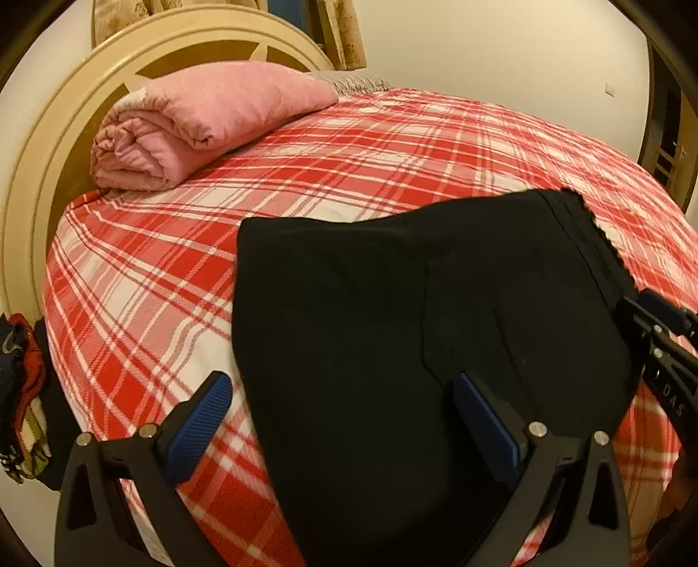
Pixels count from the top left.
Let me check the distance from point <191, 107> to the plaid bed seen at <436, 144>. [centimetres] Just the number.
39.2
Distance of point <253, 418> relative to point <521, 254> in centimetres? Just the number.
17.9
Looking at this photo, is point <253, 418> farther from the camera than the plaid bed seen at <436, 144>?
Nope
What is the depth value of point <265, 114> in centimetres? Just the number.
40.7
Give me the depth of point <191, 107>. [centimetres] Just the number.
27.8
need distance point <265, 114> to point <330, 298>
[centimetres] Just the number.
46.2
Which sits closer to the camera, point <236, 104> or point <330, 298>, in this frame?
point <330, 298>
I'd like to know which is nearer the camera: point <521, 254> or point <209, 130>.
point <521, 254>
